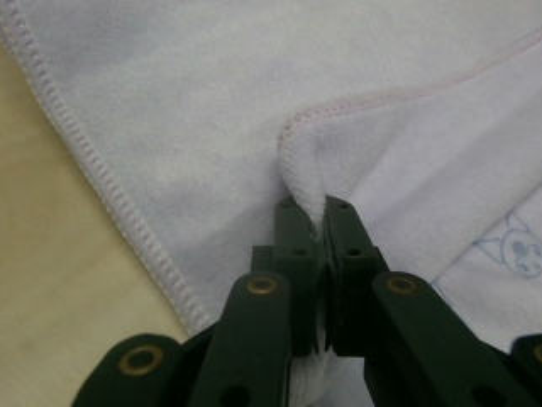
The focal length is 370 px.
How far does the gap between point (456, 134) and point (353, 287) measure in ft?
0.435

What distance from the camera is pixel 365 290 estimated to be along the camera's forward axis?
0.075 meters

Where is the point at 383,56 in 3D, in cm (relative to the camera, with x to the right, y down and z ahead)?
(5.8, -7.6, 18.9)

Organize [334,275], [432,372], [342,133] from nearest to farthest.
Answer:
[432,372], [334,275], [342,133]

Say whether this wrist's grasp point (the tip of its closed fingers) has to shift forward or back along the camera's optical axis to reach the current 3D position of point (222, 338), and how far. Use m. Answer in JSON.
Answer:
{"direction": "back", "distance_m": 0.055}

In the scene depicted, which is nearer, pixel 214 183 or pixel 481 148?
pixel 214 183

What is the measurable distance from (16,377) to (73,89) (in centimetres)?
8.5

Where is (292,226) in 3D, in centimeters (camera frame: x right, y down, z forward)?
(0.5, 0.6, 9.1)

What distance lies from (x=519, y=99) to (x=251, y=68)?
0.154 m

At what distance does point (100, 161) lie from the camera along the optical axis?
0.104 m

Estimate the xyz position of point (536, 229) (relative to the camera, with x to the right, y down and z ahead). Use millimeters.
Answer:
(120, 12, 163)

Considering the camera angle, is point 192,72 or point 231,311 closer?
point 231,311

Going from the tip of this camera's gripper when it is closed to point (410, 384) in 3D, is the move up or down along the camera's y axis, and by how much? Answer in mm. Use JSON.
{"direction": "down", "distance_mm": 19}

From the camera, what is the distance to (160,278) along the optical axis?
0.308 ft

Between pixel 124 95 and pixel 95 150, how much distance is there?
28 millimetres

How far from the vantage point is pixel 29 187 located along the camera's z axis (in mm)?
118

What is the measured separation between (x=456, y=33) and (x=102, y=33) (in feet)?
0.647

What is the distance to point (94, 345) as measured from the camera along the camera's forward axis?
104 mm

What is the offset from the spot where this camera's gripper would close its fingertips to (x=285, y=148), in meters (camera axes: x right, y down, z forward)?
(-0.007, -0.025, 0.006)

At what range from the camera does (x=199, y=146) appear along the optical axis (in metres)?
0.122

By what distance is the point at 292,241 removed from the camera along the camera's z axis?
84mm

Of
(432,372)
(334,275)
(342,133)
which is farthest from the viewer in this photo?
(342,133)

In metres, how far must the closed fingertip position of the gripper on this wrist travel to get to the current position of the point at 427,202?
0.061

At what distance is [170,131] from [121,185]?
0.094ft

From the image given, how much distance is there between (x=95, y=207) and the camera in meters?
0.101

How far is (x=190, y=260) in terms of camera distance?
0.098 metres
